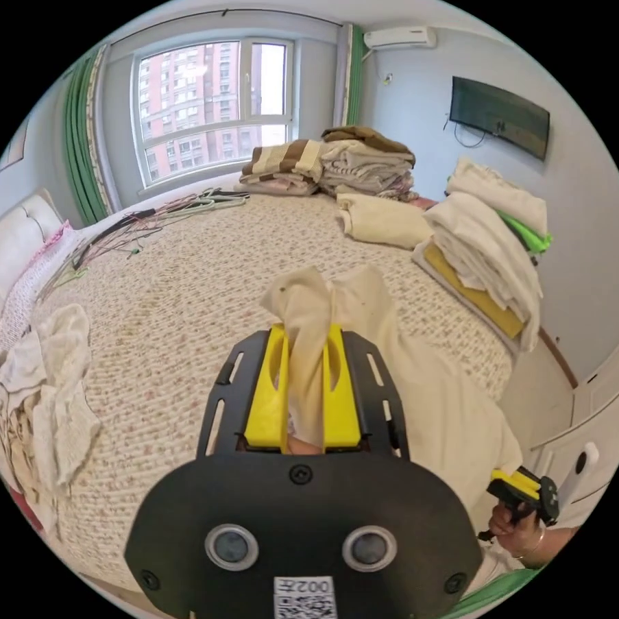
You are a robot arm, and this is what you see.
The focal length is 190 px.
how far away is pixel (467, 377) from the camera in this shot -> Roughly 24 centimetres.
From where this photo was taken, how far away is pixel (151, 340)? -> The depth is 27 centimetres.
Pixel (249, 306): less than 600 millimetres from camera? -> yes
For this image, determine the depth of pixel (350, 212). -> 51 centimetres or so.
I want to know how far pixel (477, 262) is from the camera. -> Maybe 30 centimetres.
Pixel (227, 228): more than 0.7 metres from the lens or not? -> no
